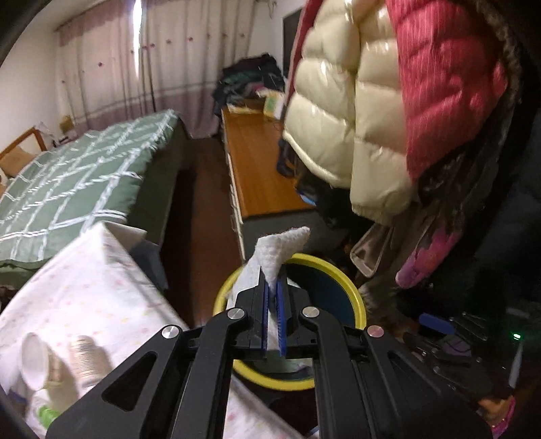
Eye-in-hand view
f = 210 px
Is there a wooden desk in this image? (yes/no) Yes
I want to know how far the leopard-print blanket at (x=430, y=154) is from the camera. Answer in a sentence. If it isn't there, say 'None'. None
Range to the point at (x=283, y=126)? Answer in a sentence. The point at (x=283, y=126) sits about 127.8 cm away.
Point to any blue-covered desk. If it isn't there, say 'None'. None
